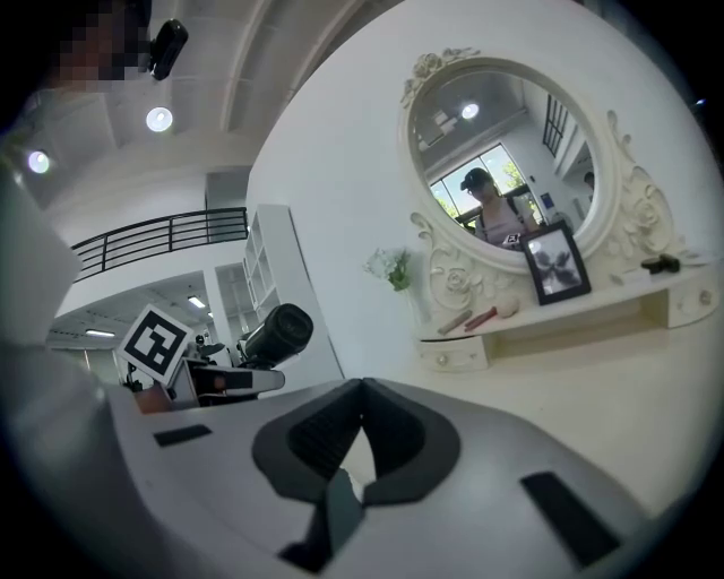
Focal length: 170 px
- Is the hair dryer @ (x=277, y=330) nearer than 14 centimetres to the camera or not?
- no
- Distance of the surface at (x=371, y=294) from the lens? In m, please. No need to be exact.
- 0.76 metres
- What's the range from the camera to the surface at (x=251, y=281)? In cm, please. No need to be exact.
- 153 centimetres
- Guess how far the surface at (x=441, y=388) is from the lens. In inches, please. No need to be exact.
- 12 inches
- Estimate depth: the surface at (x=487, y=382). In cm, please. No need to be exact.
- 26 centimetres
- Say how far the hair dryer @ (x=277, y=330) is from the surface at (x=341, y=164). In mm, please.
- 835 millimetres
